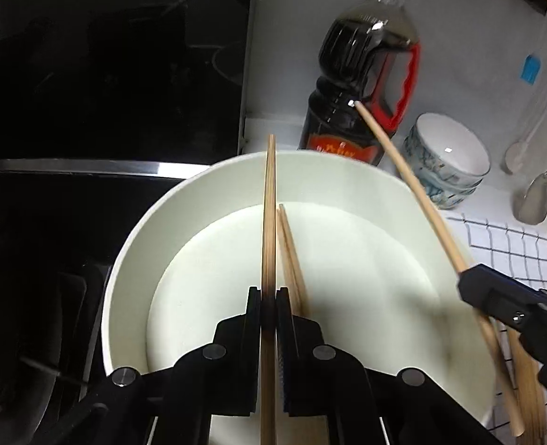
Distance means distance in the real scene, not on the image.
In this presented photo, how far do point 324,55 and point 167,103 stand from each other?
16.1 cm

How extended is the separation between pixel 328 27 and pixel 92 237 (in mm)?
346

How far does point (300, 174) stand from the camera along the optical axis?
0.266 metres

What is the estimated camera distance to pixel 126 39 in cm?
20.6

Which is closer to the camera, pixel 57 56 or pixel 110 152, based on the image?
pixel 57 56

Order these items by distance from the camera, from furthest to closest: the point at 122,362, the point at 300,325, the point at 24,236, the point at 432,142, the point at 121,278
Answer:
the point at 432,142
the point at 24,236
the point at 121,278
the point at 122,362
the point at 300,325

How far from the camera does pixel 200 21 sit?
201 mm

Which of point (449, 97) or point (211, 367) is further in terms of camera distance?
point (449, 97)

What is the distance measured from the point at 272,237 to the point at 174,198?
9.6 cm

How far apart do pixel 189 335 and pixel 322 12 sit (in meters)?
0.343

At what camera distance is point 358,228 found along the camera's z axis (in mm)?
281

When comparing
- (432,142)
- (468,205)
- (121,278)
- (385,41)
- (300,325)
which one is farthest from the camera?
(468,205)

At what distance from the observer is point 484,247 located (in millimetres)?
314

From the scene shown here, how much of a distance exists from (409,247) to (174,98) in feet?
0.920

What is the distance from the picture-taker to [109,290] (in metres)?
0.149

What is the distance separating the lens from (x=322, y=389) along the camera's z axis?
0.070 m

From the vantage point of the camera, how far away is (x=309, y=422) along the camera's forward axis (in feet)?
0.543

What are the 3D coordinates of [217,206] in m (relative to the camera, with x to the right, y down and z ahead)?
(-0.049, -0.014, 0.251)

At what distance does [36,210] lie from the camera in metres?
0.266

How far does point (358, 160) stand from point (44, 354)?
0.321 m

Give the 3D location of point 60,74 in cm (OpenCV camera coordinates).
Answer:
(-23.5, -16.4, 22.3)

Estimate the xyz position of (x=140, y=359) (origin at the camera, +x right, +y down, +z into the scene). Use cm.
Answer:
(-9.1, 9.4, 16.7)

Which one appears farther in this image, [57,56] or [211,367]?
[57,56]
